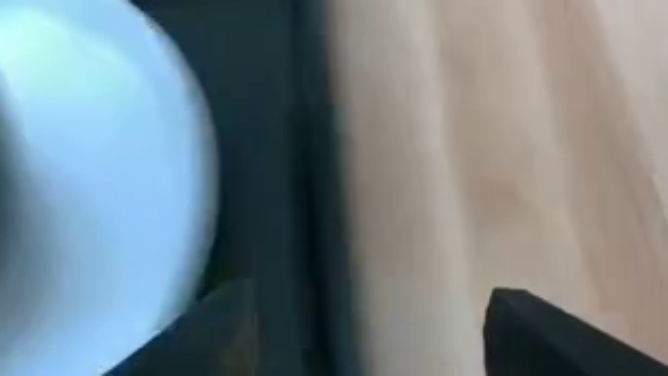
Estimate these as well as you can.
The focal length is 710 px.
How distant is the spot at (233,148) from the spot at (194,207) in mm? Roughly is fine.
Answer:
35
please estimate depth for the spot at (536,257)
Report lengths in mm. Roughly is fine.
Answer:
265
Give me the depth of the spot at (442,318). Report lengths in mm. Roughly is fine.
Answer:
257
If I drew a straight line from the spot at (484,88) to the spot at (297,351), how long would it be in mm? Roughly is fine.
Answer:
134
